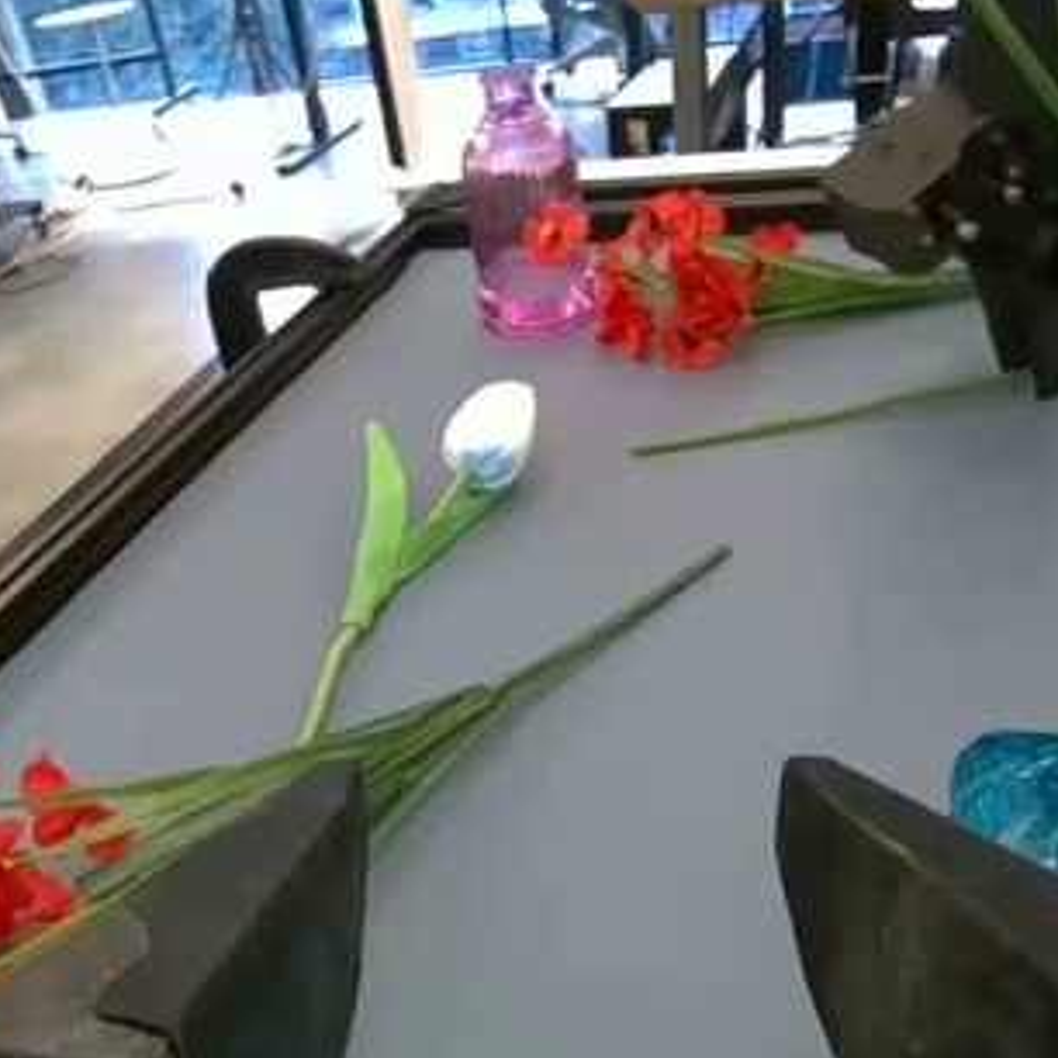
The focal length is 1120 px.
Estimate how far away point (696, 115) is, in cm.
198.1
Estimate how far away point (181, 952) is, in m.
0.07
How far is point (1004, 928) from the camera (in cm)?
7.0
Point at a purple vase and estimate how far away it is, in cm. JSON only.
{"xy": [520, 157], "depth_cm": 56.1}
